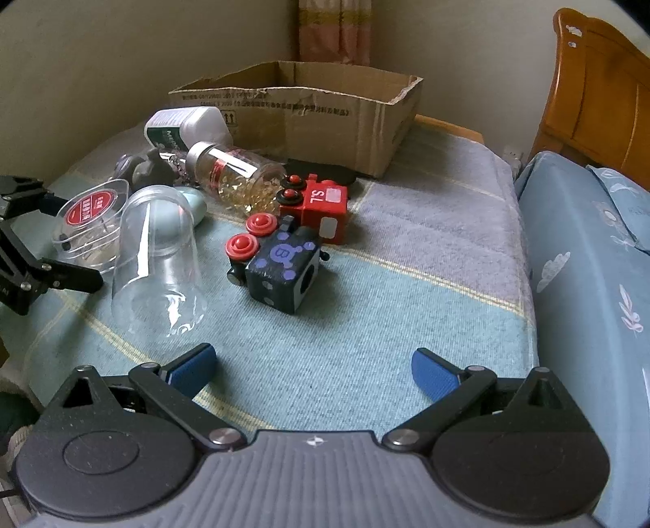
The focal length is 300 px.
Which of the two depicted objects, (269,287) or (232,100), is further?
(232,100)

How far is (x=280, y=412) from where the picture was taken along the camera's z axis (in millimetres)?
133

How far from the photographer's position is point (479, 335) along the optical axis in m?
0.16

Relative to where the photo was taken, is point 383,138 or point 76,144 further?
point 76,144

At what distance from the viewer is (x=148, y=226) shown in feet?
0.51

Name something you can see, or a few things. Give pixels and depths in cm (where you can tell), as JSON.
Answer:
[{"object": "blue pillow", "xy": [627, 202]}, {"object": "clear cup", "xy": [159, 260]}, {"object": "black toy train car", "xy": [284, 268], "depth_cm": 15.3}, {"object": "capsule bottle", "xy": [240, 175], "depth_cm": 20.5}, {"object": "white bottle", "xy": [183, 126], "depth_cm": 23.7}, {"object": "open cardboard box", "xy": [325, 114], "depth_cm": 23.7}]

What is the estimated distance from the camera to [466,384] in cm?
7.5

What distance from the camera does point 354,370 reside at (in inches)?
5.82

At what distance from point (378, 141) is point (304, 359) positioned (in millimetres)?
191

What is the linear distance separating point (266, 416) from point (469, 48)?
1300mm

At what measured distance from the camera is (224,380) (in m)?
0.14

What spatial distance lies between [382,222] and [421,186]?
8.1cm

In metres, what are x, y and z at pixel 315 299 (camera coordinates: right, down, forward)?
(0.001, 0.012, 0.177)

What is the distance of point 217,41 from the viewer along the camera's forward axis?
539 mm

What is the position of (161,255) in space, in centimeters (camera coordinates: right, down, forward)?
(-8.1, -1.2, 14.9)

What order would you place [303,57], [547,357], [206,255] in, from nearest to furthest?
[206,255]
[547,357]
[303,57]

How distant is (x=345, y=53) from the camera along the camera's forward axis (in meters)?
0.77

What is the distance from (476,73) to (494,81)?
79 mm
